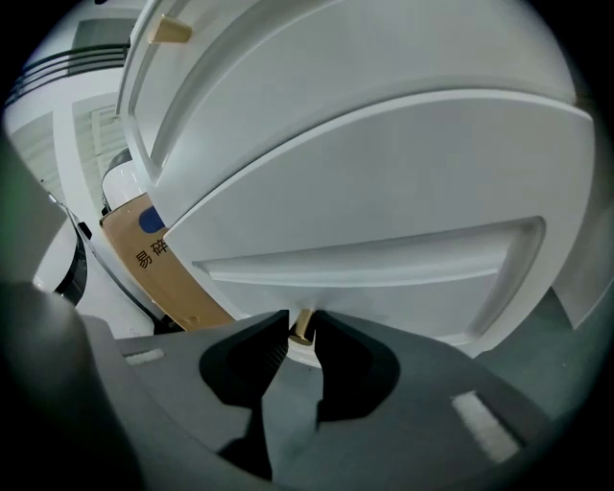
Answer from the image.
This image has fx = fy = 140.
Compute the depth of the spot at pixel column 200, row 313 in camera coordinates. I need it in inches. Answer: 14.4 in or so.
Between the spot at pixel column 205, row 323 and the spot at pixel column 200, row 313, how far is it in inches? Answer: Roughly 1.5 in in a straight line.
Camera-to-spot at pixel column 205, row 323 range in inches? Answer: The depth is 14.5 in.
